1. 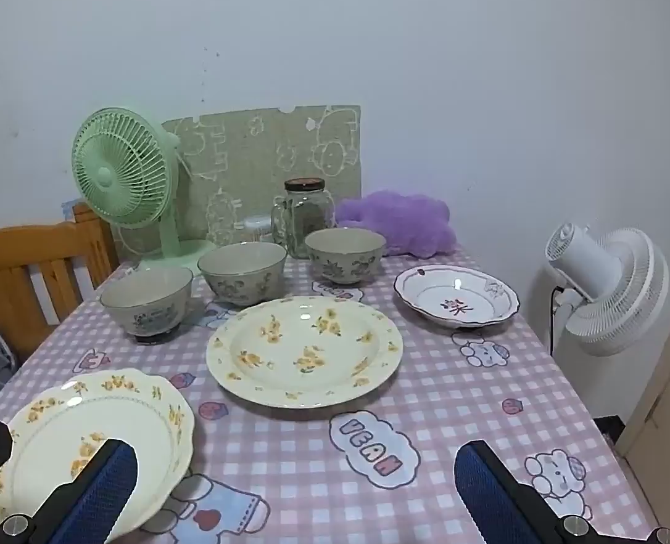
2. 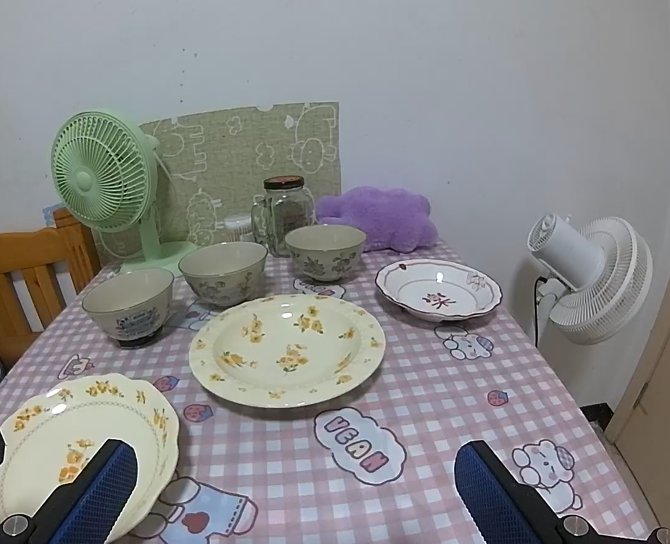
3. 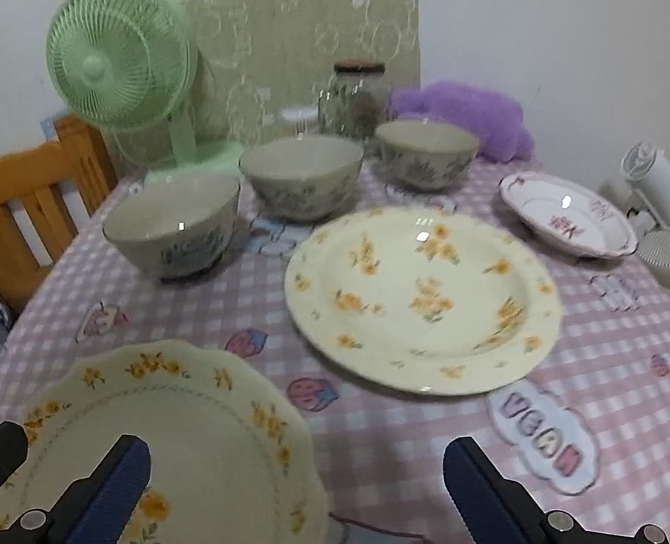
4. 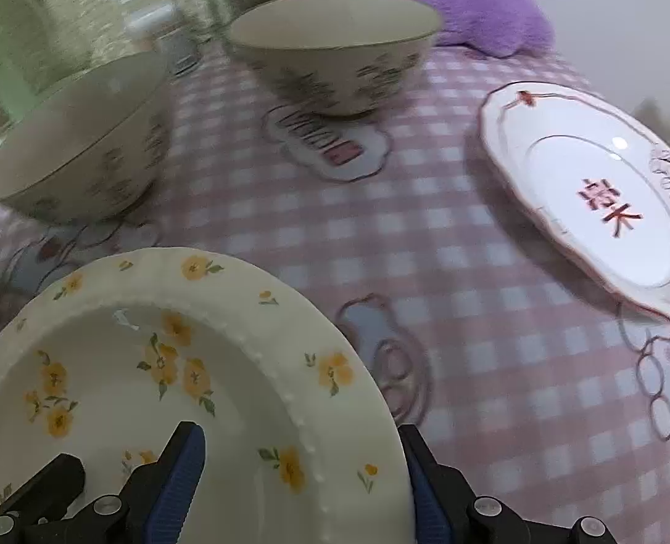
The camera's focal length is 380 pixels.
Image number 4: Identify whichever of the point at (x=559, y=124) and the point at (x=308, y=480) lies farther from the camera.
The point at (x=559, y=124) is more distant.

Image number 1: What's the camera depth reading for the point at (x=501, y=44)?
It's roughly 644 millimeters from the lens.

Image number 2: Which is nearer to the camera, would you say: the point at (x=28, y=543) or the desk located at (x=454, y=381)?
The point at (x=28, y=543) is in front.

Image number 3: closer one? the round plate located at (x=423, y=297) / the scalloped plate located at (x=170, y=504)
It looks like the scalloped plate is nearer.

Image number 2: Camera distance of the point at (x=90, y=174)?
About 486 millimeters from the camera.

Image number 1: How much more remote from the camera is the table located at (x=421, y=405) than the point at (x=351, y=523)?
Something like 119 millimeters.

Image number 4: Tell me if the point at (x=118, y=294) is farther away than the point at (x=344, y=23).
no

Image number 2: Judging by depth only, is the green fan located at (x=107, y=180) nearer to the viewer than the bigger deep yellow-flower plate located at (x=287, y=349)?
no

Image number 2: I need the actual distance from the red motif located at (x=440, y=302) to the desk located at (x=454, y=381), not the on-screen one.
roughly 165 millimeters

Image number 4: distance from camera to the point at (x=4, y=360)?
115 millimeters or so.

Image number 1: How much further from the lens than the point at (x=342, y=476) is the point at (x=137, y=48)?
The point at (x=137, y=48) is 341 millimeters farther back.

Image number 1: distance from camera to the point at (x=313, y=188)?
Around 652 millimeters.

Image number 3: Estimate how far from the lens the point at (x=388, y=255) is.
Somewhere near 331 millimeters.

